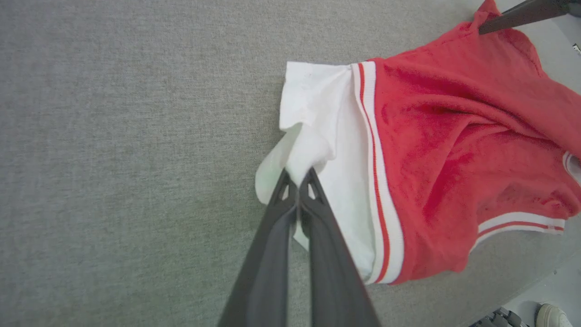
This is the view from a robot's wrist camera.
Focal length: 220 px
Tell me by how much pixel (398, 42) is farther from the camera than the table seen at (113, 136). Roughly is fine.
8 centimeters

Compare pixel (204, 253) with pixel (404, 144): which one is closer to the camera?
Pixel (204, 253)

Quick one: depth of the sleeve seen at (327, 113)? Roughly is fine.
14 centimeters

